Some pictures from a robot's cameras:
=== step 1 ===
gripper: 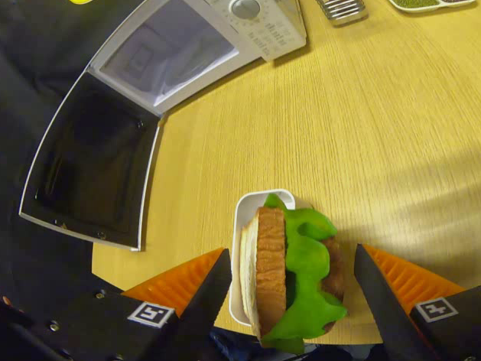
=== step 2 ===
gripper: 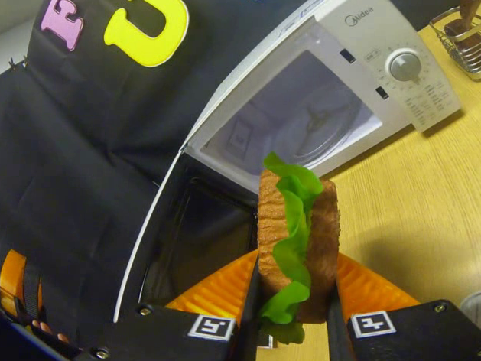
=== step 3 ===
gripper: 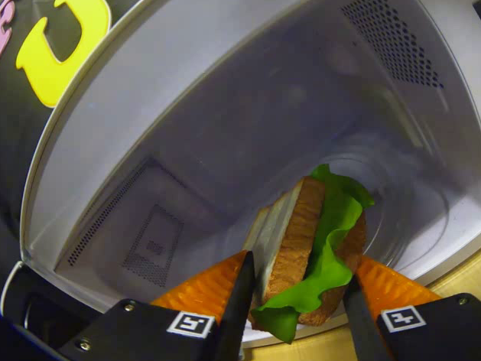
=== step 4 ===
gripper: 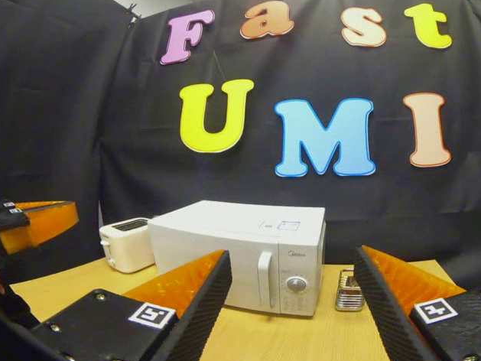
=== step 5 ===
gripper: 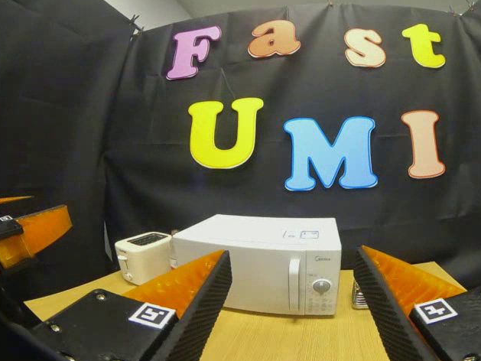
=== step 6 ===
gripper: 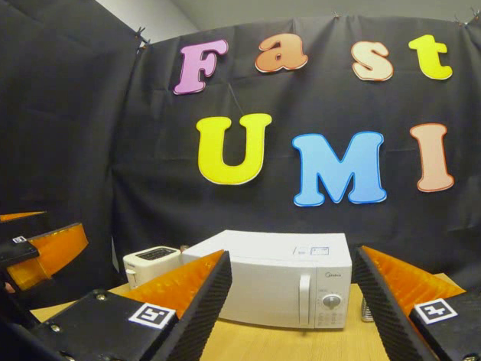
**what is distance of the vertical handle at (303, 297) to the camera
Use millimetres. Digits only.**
472

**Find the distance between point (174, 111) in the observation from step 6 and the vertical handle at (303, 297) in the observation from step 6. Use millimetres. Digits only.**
1000

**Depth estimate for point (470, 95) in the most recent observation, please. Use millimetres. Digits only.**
636

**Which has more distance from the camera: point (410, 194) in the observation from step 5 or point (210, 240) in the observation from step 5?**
point (410, 194) in the observation from step 5

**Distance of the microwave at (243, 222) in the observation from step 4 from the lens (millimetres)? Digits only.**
593

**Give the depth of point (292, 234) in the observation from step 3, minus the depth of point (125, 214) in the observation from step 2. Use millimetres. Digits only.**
-1140

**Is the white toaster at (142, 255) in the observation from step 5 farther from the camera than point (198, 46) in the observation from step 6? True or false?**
False.

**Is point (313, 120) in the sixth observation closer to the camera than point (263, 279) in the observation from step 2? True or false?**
False.

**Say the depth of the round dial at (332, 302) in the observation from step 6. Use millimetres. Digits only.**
462

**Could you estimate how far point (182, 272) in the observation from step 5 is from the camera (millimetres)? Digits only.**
131

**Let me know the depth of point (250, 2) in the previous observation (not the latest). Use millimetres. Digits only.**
1955

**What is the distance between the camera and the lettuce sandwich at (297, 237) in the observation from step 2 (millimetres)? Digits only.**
108

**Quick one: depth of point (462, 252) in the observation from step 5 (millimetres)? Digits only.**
636

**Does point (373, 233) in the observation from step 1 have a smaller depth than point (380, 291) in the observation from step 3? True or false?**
False.

